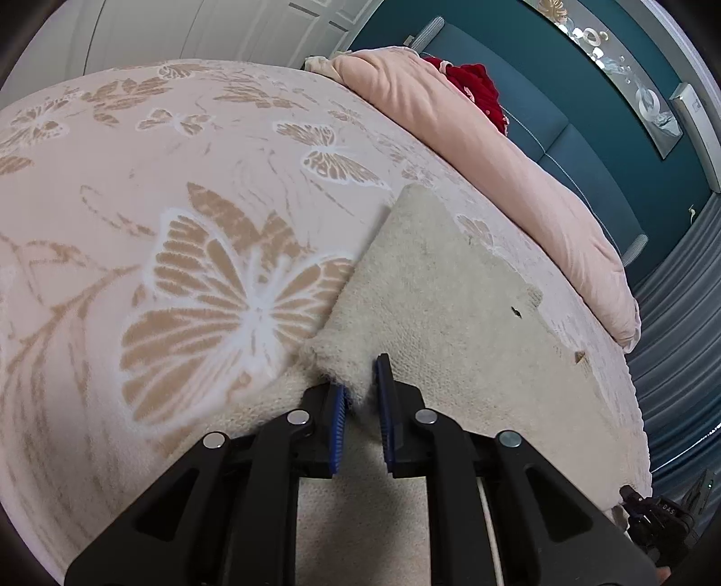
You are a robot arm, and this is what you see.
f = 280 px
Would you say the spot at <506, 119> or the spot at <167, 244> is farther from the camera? The spot at <506, 119>.
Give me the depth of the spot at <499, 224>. 0.509 m.
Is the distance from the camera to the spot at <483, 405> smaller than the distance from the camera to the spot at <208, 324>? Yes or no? No.
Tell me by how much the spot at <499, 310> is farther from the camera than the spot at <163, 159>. 0.108 m.
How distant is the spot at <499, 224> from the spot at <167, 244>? 0.566 m.
